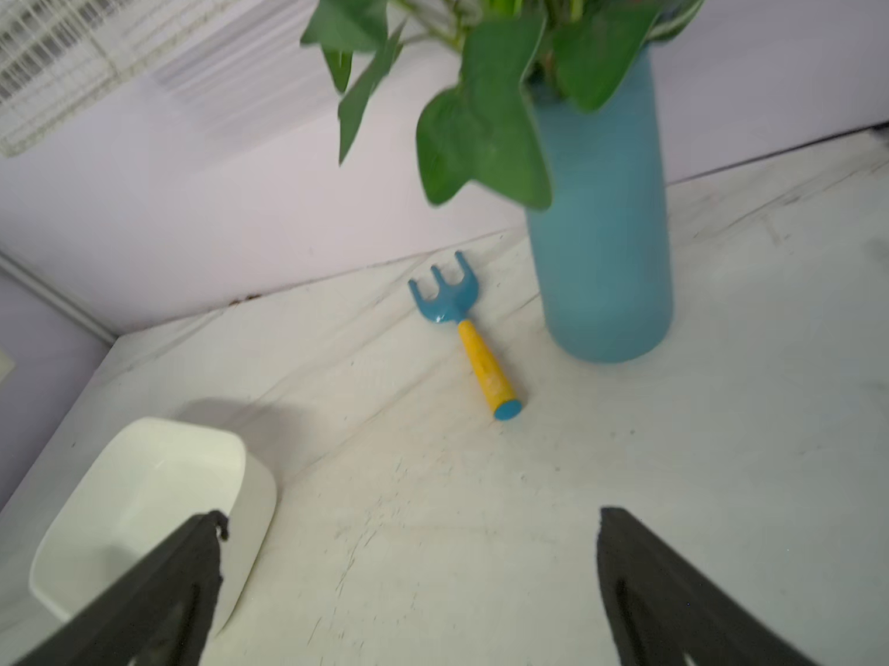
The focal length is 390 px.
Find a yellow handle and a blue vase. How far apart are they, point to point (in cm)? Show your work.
Yellow handle: at (505, 406), depth ≈ 32.5 cm
Blue vase: at (599, 238), depth ≈ 24.3 cm
Difference across the image ≈ 12.2 cm
Depth difference = 32.5 - 24.3 = 8.2 cm
Straight-line distance = √(difference across the image² + depth difference²) = √(12.2² + 8.2²) = 14.7 cm
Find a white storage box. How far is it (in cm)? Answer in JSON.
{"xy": [170, 469], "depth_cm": 48.4}
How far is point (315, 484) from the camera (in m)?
0.376
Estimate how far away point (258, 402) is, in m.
0.491
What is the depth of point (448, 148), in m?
0.150
